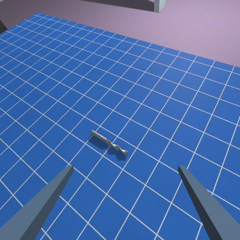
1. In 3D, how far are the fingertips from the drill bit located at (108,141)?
About 96 millimeters.
